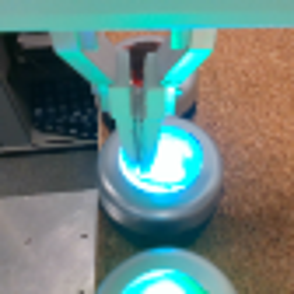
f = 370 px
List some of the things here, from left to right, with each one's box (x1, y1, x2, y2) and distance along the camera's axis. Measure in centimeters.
grey metal plate: [0, 189, 98, 294], 63.5 cm
black keyboard: [32, 77, 98, 140], 166.0 cm
round silver push light: [98, 119, 220, 238], 17.8 cm
round silver push light: [98, 248, 234, 294], 15.4 cm

